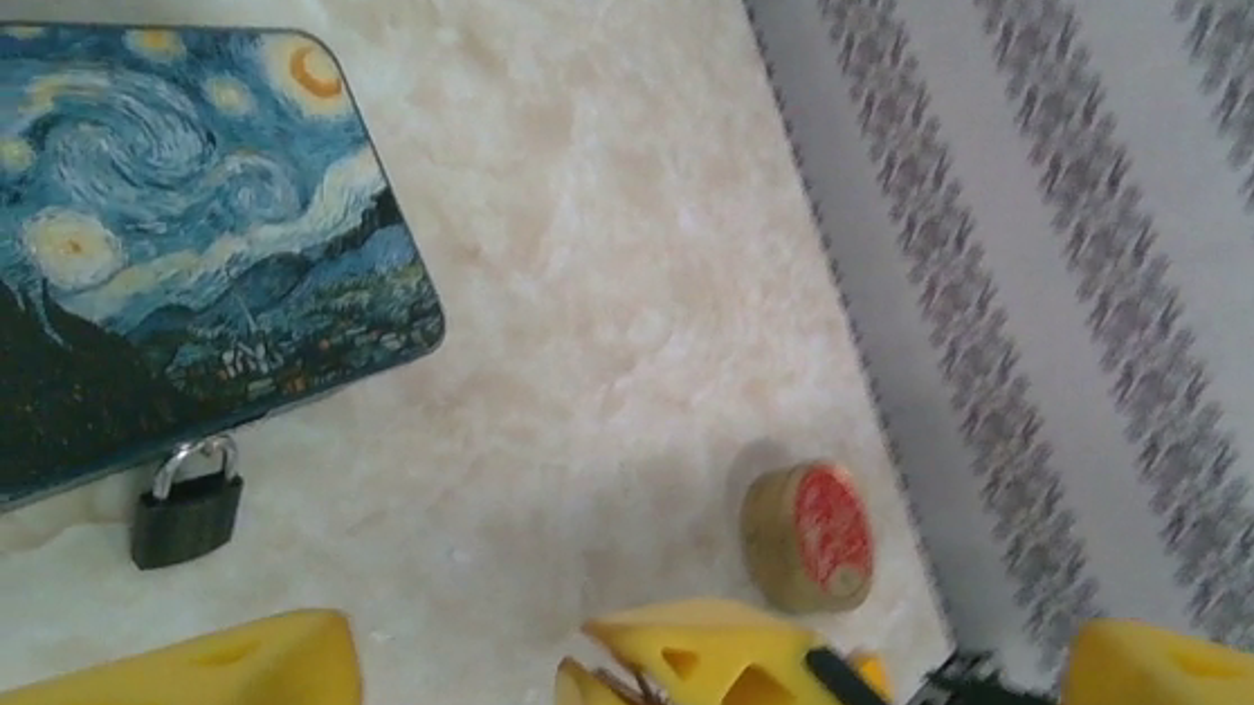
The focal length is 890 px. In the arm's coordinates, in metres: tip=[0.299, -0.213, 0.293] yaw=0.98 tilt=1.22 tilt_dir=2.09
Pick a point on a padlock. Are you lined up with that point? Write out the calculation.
Padlock: at (185, 504)
Going straight down, the gripper lands: below the picture
Gap right in the picture ≈ 0.028 m
Gap up in the picture ≈ 0.082 m
Picture right, in the arm's axes = (cos(yaw), sin(yaw)) = (cos(0.98), sin(0.98)) = (0.557, 0.830)
Picture up, in the arm's axes = (-sin(yaw), cos(yaw)) = (-0.830, 0.557)
Move = gap right × picture right + gap up × picture up = 0.028 × (0.557, 0.830) + 0.082 × (-0.830, 0.557) = (-0.052, 0.069) m
Target = tip + move = (0.299, -0.213) + (-0.052, 0.069) = (0.247, -0.144) m
Length of the move = √((-0.052)² + 0.069²) = 0.086 m
Lined up (within 0.02 m)? 0.086 ≥ 0.02, so no
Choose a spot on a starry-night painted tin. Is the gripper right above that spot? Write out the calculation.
Starry-night painted tin: at (180, 241)
Going straight down, the gripper lands: below the picture
Gap right in the picture ≈ -0.013 m
Gap up in the picture ≈ 0.144 m
Picture right, in the arm's axes = (cos(yaw), sin(yaw)) = (cos(0.98), sin(0.98)) = (0.557, 0.830)
Picture up, in the arm's axes = (-sin(yaw), cos(yaw)) = (-0.830, 0.557)
Move = gap right × picture right + gap up × picture up = -0.013 × (0.557, 0.830) + 0.144 × (-0.830, 0.557) = (-0.127, 0.069) m
Target = tip + move = (0.299, -0.213) + (-0.127, 0.069) = (0.172, -0.144) m
Length of the move = √((-0.127)² + 0.069²) = 0.145 m
Lined up (within 0.02 m)? 0.145 ≥ 0.02, so no
